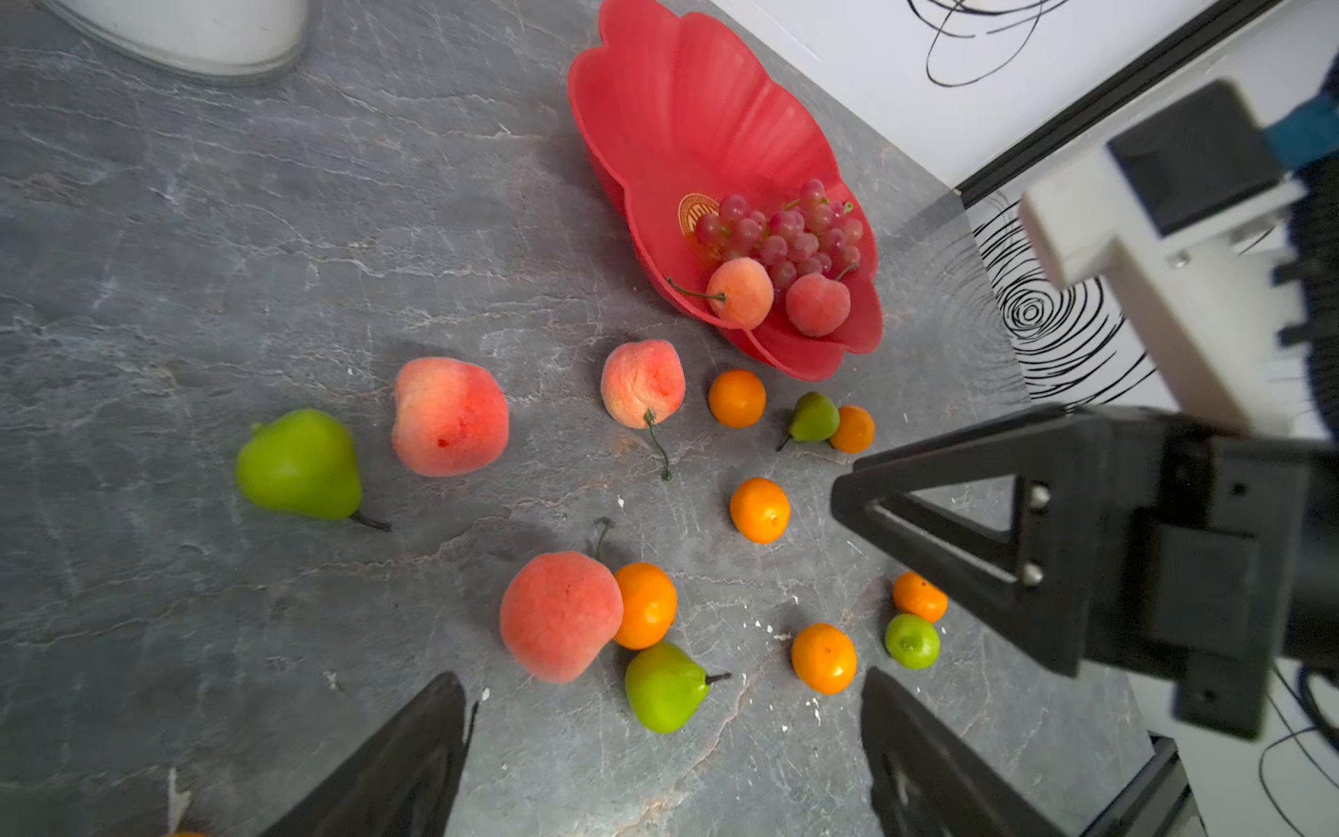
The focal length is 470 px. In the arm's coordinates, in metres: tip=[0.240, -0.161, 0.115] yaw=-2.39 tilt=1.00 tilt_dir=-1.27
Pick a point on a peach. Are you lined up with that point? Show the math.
Peach: at (561, 616)
Going straight down, the gripper lands at: (516, 671)
Error right in the picture: about 0.009 m
Error up in the picture: about 0.017 m
Picture right, in the arm's axes = (cos(yaw), sin(yaw)) = (cos(-2.39), sin(-2.39)) = (-0.731, -0.683)
Picture up, in the arm's axes = (-sin(yaw), cos(yaw)) = (0.683, -0.731)
Move = error right * picture right + error up * picture up = 0.009 * (-0.731, -0.683) + 0.017 * (0.683, -0.731) = (0.005, -0.019) m
Target = tip + move = (0.240, -0.161) + (0.005, -0.019) = (0.245, -0.180) m
Distance to move = sqrt(0.005^2 + (-0.019)^2) = 0.01965 m
Lined up (within 0.02 m)? 0.01965 < 0.02, so yes
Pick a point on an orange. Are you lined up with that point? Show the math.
Orange: at (645, 604)
Going straight down, the gripper lands at: (516, 671)
Error right in the picture: about 0.049 m
Error up in the picture: about 0.021 m
Picture right, in the arm's axes = (cos(yaw), sin(yaw)) = (cos(-2.39), sin(-2.39)) = (-0.731, -0.683)
Picture up, in the arm's axes = (-sin(yaw), cos(yaw)) = (0.683, -0.731)
Move = error right * picture right + error up * picture up = 0.049 * (-0.731, -0.683) + 0.021 * (0.683, -0.731) = (-0.021, -0.049) m
Target = tip + move = (0.240, -0.161) + (-0.021, -0.049) = (0.219, -0.210) m
Distance to move = sqrt((-0.021)^2 + (-0.049)^2) = 0.053 m
Lined up (within 0.02 m)? 0.053 >= 0.02, so no
